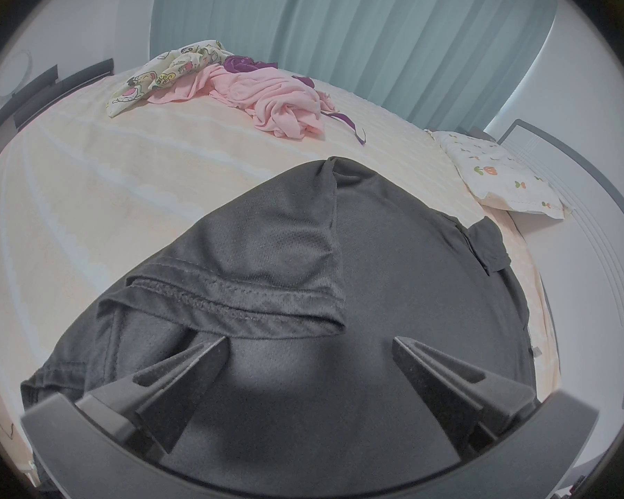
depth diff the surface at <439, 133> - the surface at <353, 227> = 55.9 cm
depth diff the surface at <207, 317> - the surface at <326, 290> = -3.0 cm
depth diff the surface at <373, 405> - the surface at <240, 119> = -14.7 cm
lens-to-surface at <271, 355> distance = 8.6 cm
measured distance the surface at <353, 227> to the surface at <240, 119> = 24.4 cm
